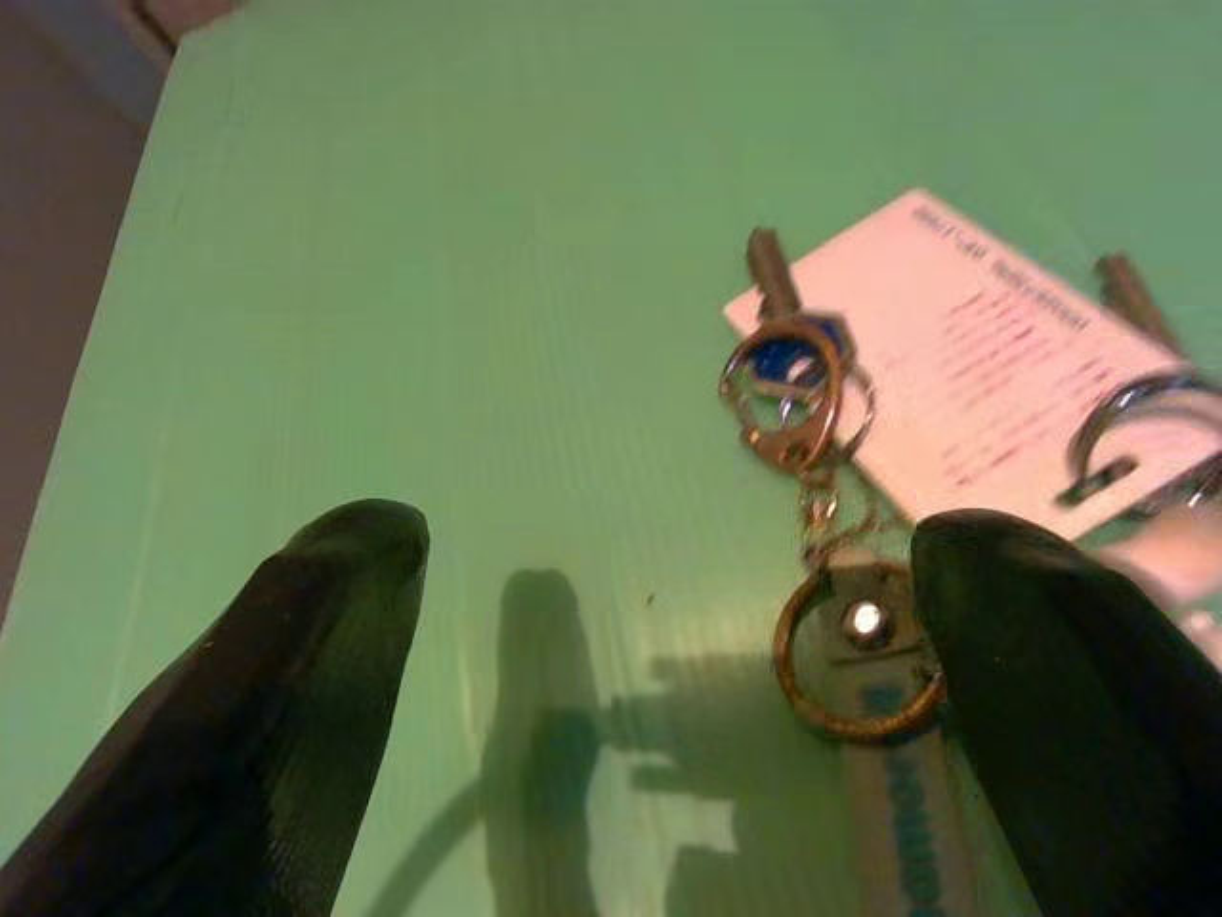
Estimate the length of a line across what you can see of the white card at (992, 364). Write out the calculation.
Real size ≈ 4.7 cm
Edge pixels: (864, 444), (1093, 303)
Size in the image = √((1093 − 864)² + (444 − 303)²) = 269 px
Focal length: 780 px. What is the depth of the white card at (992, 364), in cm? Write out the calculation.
Distance = focal length × real size ÷ size in the image = 780 × 4.7 ÷ 269 = 13.6 cm
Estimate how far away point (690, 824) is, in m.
0.123
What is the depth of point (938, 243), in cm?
15.5
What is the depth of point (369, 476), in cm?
18.1
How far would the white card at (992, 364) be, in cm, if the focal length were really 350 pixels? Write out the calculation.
Distance = focal length × real size ÷ size in the image = 350 × 4.7 ÷ 269 = 6.1 cm
